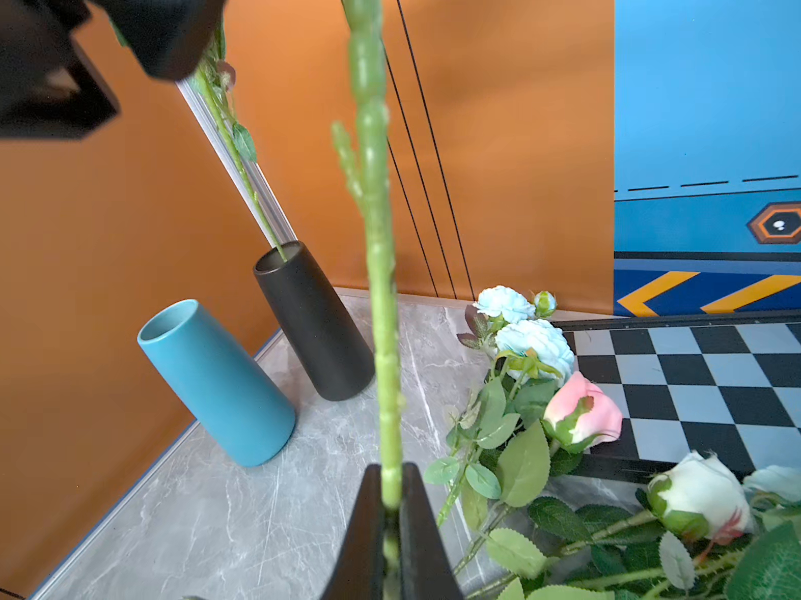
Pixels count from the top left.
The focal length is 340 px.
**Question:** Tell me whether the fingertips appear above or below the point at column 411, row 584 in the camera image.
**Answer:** above

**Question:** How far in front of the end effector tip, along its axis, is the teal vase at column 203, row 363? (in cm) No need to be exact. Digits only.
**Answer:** 24

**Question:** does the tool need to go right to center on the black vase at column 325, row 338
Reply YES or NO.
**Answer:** NO

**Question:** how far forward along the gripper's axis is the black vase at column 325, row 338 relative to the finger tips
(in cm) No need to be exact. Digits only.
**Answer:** 30

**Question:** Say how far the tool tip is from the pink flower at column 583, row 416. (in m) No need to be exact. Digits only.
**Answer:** 0.25

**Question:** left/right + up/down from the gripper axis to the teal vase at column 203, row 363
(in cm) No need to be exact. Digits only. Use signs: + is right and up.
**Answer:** (-21, -15)

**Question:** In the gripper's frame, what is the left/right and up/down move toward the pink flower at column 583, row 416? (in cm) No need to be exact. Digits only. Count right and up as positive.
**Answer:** (16, -13)

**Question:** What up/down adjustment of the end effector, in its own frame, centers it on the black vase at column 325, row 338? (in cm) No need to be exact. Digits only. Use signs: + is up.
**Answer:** -16

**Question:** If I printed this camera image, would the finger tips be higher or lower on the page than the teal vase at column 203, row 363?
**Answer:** lower

